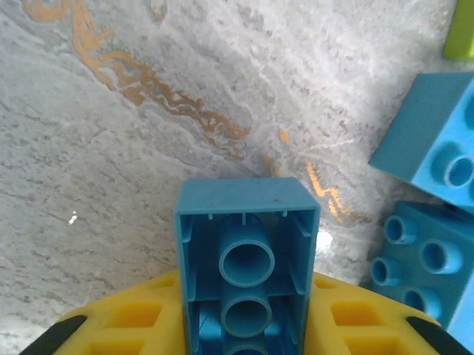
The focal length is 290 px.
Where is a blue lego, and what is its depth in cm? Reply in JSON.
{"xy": [246, 231], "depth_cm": 7.0}
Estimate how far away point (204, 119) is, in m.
0.08
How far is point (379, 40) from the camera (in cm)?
8.3
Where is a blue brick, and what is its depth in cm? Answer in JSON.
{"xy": [422, 270], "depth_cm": 8.8}
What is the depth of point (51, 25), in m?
0.07
